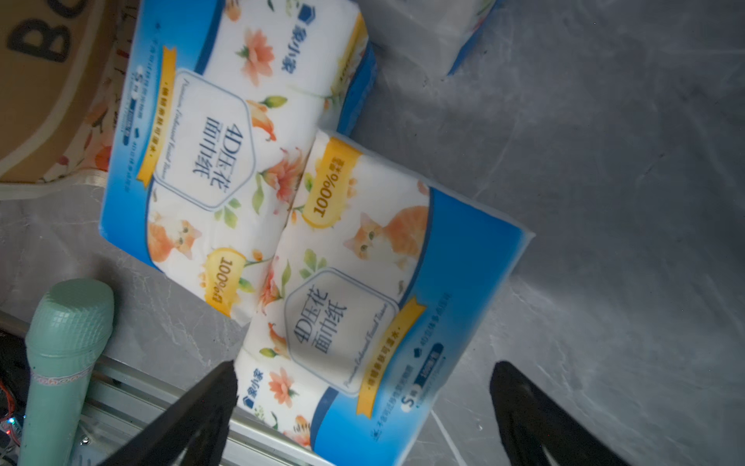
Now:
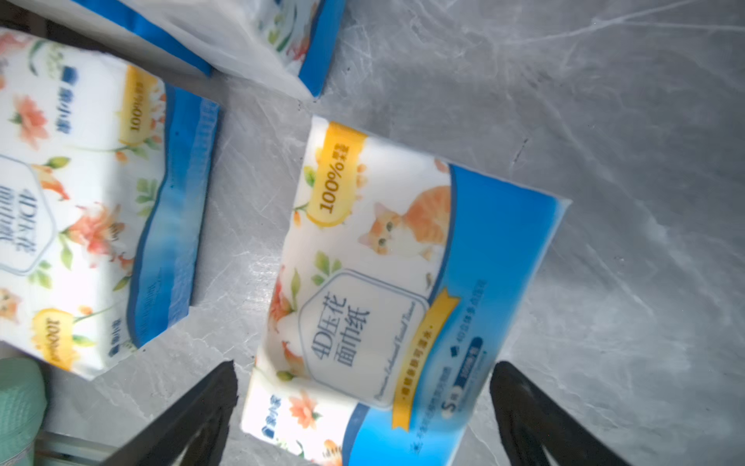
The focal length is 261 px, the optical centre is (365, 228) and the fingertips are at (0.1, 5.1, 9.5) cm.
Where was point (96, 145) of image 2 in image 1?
[313, 90]
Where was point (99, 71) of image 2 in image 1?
[335, 13]
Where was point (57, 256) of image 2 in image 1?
[249, 196]
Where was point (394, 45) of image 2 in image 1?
[539, 35]
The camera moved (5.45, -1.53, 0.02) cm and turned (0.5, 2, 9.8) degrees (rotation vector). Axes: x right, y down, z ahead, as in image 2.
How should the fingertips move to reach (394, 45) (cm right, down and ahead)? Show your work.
In image 1: (539, 35)
Lens distortion: small
With the camera's turn undone = (539, 35) rotated by (-0.5, -2, -9.8) degrees = (491, 17)
Shift in x = 491 - 394 = 97 px
Pixels from centre = 491 - 365 = 126 px
Depth = (focal length * move right - pixels from centre * move ahead) / shift = (261 * 5.45 - 126 * 0.02) / 97 = (1422.45 - 2.52) / 97 = 1419.93 / 97 = 14.6 cm
Right of the camera ≈ 1.6 cm
Down from the camera ≈ -9.5 cm
From the fingertips = (right, down, depth) - fingertips = (1.6, -9.5, 14.6) - (0.1, 5.1, 9.5) = (1.5, -14.6, 5.1) cm
Would the fingertips close on that exact spot? no
